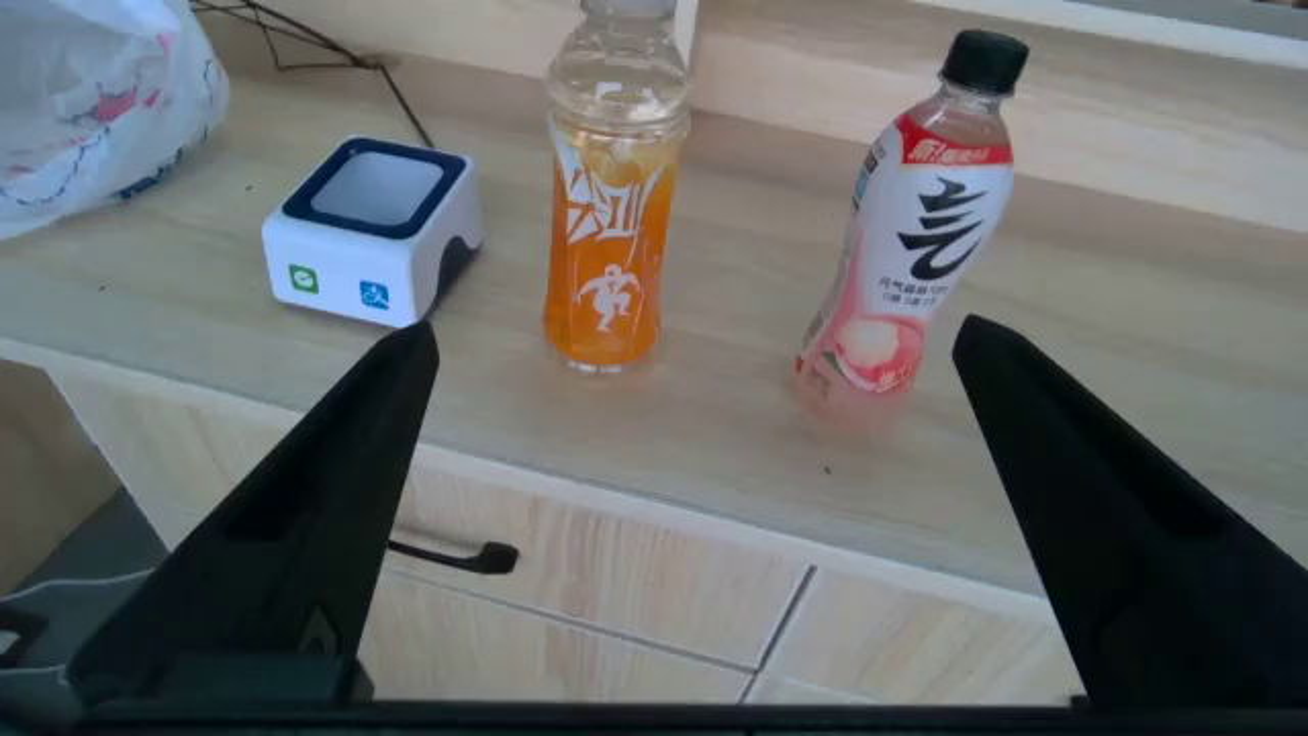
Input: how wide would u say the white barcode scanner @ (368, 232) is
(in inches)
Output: 4.8 in
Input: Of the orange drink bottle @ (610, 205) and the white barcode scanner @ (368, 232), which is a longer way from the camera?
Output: The white barcode scanner
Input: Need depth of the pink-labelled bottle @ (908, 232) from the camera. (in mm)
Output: 281 mm
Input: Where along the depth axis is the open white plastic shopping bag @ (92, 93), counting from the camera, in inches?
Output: 22.1 in
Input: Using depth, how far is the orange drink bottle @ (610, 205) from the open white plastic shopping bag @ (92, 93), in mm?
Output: 539 mm
